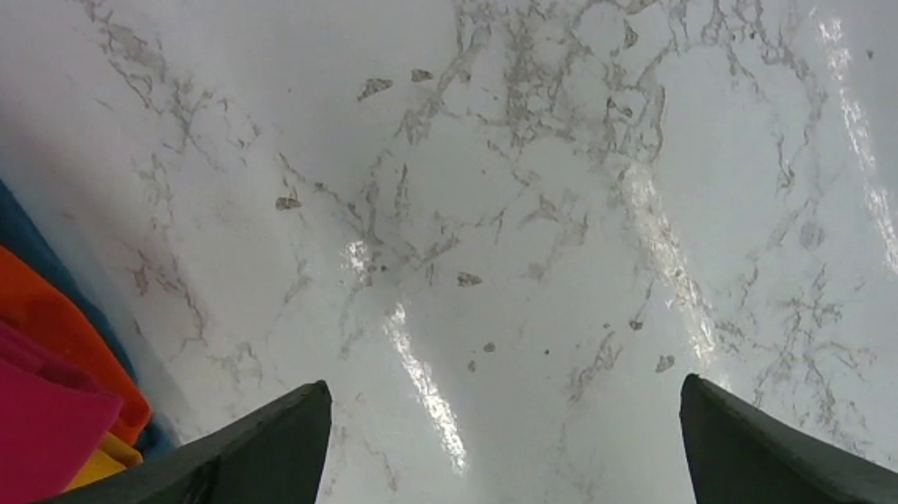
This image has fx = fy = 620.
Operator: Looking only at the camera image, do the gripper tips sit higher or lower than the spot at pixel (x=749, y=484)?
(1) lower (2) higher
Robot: (2)
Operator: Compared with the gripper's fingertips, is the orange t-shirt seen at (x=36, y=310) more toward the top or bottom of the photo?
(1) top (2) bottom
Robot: (1)
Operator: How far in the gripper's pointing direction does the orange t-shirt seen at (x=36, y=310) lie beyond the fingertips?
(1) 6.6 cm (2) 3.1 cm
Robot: (1)
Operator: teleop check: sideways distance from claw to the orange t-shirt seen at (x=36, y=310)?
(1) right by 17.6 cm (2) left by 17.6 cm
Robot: (2)
